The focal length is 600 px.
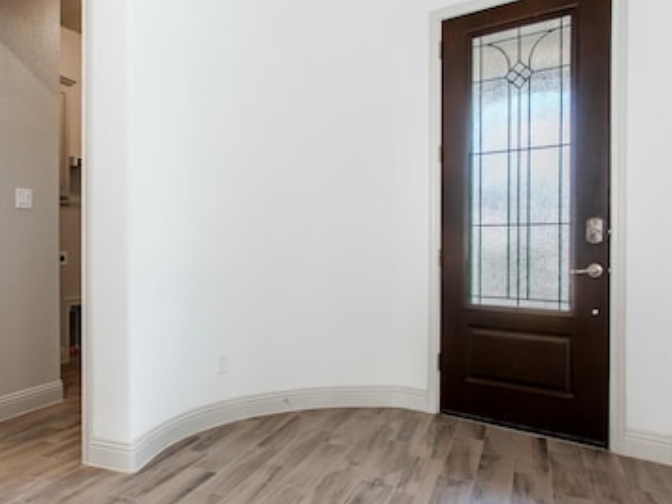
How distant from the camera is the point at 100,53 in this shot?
2563 millimetres

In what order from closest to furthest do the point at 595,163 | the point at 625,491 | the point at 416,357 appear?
the point at 625,491, the point at 595,163, the point at 416,357

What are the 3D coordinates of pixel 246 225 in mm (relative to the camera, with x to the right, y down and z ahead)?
(-519, -151, 3372)

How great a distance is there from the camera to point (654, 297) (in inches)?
116

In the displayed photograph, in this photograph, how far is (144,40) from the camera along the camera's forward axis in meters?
2.63

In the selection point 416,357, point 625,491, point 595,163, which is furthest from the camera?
point 416,357

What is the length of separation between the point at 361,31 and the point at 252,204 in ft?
4.04

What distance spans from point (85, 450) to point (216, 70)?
203cm

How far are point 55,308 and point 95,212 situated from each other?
127cm

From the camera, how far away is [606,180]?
10.0 feet

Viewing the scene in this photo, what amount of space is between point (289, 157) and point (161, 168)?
0.92 metres

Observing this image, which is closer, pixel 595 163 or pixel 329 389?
pixel 595 163

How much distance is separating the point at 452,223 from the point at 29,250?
244 centimetres

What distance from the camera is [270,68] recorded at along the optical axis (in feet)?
11.3

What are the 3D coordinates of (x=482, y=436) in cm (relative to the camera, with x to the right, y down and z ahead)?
(73, 95, 320)

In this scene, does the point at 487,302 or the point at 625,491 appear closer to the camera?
the point at 625,491

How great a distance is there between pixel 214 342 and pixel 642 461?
2.11m

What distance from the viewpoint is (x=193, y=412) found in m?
3.06

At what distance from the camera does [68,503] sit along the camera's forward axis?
218cm

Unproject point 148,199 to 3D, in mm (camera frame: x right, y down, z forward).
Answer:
(-879, -247, 2705)

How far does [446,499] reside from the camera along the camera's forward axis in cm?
242

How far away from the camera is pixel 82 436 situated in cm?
273
